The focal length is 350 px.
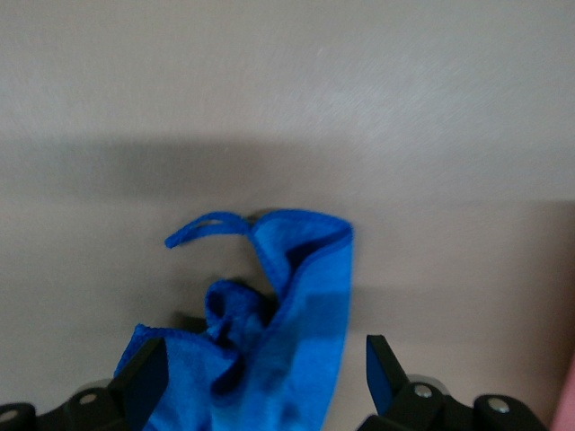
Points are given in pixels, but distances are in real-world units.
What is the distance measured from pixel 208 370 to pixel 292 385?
0.143 ft

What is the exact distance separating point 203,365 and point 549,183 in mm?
204

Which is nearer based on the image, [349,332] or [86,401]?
[86,401]

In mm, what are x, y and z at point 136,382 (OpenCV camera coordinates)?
(-53, 57, 119)

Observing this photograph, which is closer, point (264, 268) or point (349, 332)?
point (264, 268)

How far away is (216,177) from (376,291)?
0.109m

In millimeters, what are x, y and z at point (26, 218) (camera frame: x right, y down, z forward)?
(-142, 1, 186)

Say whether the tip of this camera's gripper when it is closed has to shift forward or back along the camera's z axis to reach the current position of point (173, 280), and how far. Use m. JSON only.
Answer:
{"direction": "forward", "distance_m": 0.031}

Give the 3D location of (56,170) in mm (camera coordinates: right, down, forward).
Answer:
(-122, -25, 181)

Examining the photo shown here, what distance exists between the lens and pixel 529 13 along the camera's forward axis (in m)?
0.165

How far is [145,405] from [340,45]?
0.176 m

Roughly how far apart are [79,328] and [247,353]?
0.339 feet

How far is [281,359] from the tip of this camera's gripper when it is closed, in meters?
0.019

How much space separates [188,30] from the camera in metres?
0.166

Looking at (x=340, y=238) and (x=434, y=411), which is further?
(x=340, y=238)

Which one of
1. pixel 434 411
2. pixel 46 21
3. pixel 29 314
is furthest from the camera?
pixel 29 314

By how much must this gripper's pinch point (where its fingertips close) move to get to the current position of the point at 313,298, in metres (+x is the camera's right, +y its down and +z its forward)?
(0.023, -0.018, 0.014)

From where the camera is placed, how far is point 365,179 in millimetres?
182

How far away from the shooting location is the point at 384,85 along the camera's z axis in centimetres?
17.2

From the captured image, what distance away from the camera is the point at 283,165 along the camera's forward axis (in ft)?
0.592

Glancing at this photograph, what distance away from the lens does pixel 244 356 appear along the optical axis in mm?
179

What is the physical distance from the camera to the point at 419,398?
0.101 metres

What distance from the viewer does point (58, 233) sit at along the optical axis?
0.188 m

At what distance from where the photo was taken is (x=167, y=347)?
6.74 inches

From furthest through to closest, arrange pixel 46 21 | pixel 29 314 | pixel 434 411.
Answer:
pixel 29 314 > pixel 46 21 > pixel 434 411

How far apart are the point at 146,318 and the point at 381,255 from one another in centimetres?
13.8

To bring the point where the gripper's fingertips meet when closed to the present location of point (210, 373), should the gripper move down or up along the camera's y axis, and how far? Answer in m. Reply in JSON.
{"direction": "down", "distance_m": 0.019}
